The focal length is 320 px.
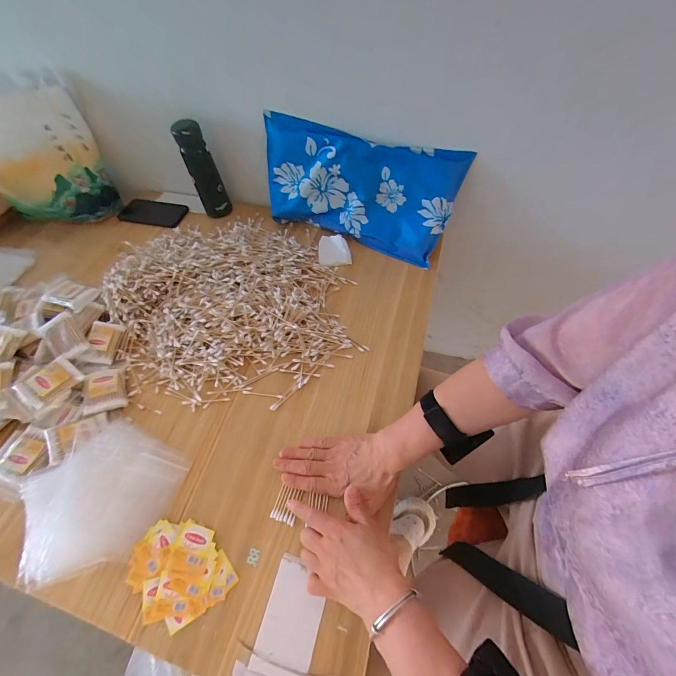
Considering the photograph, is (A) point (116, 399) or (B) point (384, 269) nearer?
(A) point (116, 399)

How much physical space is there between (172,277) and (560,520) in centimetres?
63.4

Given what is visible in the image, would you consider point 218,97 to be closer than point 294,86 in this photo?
No

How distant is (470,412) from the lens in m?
0.354

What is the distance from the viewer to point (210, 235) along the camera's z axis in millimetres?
703

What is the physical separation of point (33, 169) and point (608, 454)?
101.2 cm

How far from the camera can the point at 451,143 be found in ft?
1.605

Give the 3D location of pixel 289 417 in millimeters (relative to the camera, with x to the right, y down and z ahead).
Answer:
(-72, 118, 480)

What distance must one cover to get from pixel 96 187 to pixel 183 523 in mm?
721

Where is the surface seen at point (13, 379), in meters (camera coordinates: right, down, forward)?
(-0.513, 0.065, 0.507)

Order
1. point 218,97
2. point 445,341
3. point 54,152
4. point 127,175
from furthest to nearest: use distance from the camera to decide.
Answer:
point 445,341 → point 127,175 → point 54,152 → point 218,97

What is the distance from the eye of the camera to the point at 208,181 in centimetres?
66.7

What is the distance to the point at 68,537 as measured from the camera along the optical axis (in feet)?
1.248

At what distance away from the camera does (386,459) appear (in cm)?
39.1

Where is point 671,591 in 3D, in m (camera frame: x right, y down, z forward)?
(0.184, 0.140, 0.177)

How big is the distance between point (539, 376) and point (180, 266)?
1.894 ft

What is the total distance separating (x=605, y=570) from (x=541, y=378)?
0.489ft

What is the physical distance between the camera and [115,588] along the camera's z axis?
0.381m

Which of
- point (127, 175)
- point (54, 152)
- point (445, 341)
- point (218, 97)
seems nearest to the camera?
point (218, 97)

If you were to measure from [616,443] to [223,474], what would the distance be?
43.2 centimetres

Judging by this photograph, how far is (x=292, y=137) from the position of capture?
568 millimetres

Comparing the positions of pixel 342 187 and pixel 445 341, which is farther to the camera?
pixel 445 341

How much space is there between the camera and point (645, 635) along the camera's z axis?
178 mm
